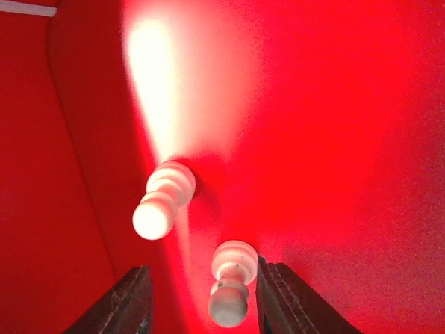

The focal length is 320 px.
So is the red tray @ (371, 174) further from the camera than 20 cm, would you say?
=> No
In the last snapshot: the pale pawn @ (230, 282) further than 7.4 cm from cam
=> Yes
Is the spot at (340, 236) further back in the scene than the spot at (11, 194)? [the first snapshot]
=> Yes
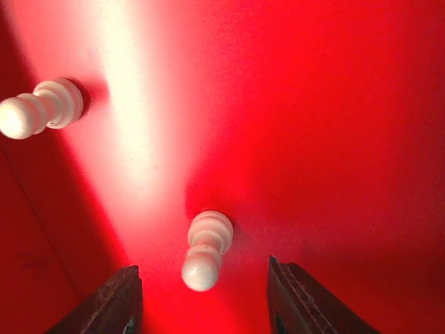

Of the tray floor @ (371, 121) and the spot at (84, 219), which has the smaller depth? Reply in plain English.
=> The tray floor @ (371, 121) is closer to the camera.
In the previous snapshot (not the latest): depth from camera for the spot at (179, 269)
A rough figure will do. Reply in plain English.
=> Roughly 12 cm.
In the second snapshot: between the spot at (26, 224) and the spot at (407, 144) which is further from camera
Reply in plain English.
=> It's the spot at (26, 224).
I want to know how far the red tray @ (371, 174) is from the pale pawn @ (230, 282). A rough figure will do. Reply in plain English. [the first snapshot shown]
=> Straight line: 5 cm.
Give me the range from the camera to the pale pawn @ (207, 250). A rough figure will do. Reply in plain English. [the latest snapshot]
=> Maybe 10 cm.
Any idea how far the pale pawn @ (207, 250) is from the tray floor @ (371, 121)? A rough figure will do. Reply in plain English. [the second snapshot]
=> About 6 cm apart.
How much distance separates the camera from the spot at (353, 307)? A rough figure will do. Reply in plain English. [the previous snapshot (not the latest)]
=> 12 cm or so.
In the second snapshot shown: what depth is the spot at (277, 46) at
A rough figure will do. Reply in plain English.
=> The depth is 9 cm.
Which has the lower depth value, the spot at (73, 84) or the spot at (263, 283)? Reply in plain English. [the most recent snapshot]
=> Pretty sure it's the spot at (73, 84).
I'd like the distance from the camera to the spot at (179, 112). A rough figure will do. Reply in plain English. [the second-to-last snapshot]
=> That's 10 cm.
